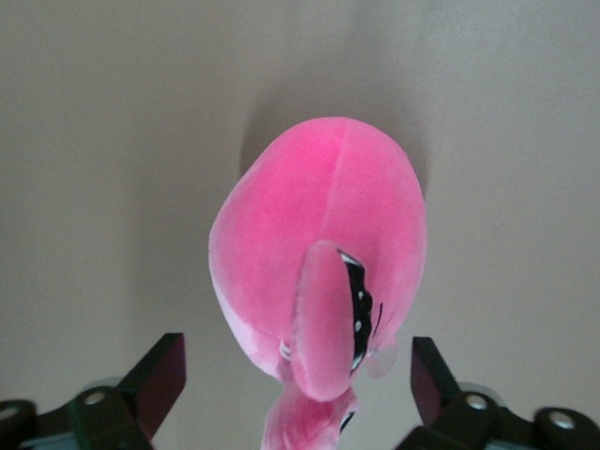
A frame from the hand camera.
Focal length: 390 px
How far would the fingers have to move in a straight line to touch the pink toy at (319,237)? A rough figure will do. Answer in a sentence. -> From the fingertips, the distance to the pink toy at (319,237) comes to 2 inches.
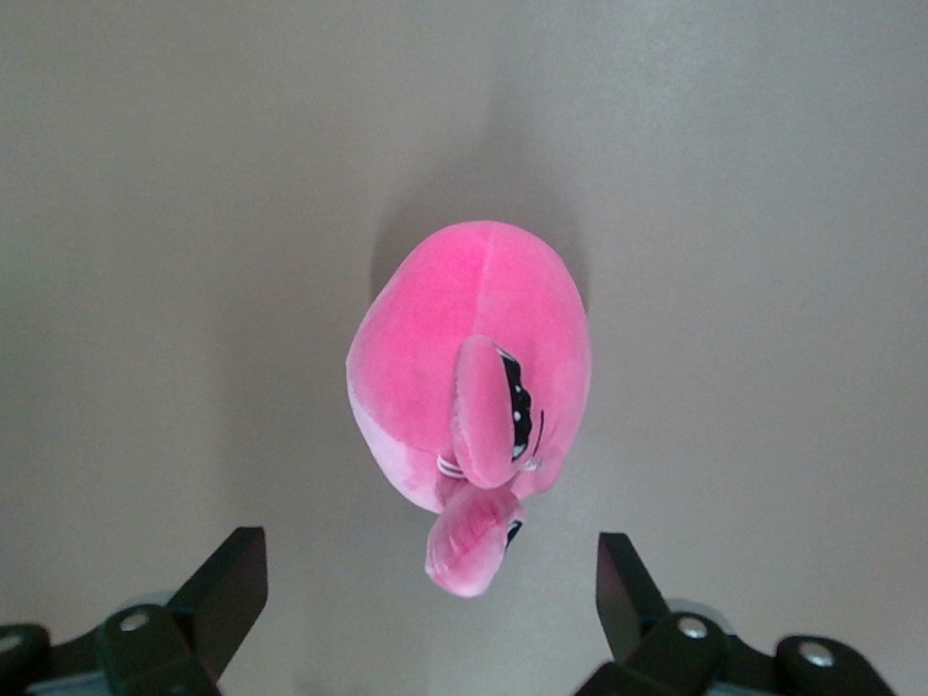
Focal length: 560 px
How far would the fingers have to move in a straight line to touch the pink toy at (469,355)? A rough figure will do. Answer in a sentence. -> From the fingertips, the distance to the pink toy at (469,355) comes to 4 inches.
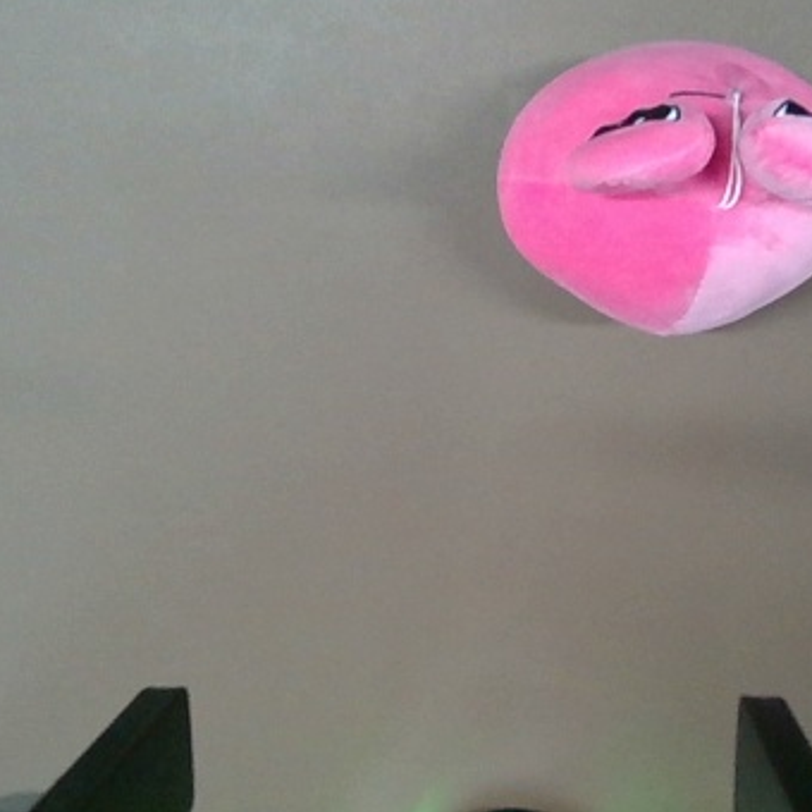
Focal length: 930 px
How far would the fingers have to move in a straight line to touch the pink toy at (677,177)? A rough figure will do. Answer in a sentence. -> From the fingertips, the distance to the pink toy at (677,177) comes to 11 inches.
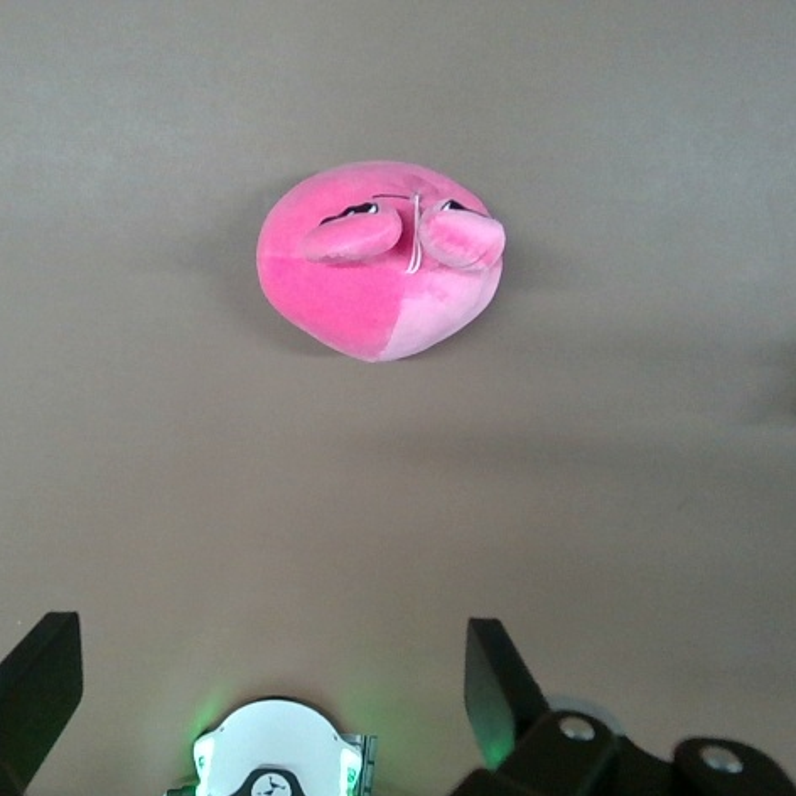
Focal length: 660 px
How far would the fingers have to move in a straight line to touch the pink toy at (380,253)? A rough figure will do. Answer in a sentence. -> From the fingertips, the distance to the pink toy at (380,253) comes to 12 inches.
